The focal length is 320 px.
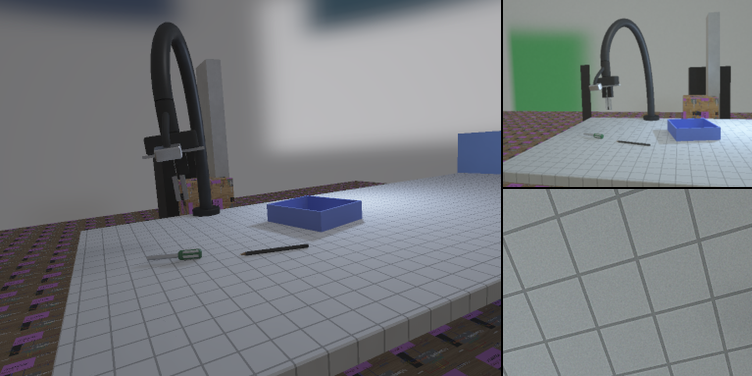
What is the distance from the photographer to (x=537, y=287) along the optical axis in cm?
20.5

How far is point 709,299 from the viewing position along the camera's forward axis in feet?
0.661

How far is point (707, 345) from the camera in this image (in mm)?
211

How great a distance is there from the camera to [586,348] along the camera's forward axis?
21.6 cm

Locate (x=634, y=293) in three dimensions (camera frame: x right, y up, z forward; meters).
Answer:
(0.004, -0.007, 0.203)

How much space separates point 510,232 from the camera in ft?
0.641

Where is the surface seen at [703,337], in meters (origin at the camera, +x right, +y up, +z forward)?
(0.049, -0.036, 0.209)

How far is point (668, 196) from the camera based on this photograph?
0.184 m

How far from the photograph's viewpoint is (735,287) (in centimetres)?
19.8

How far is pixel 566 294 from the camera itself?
205mm

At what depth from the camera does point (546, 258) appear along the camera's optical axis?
0.199m

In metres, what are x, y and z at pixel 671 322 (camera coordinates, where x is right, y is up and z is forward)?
(0.028, -0.026, 0.207)
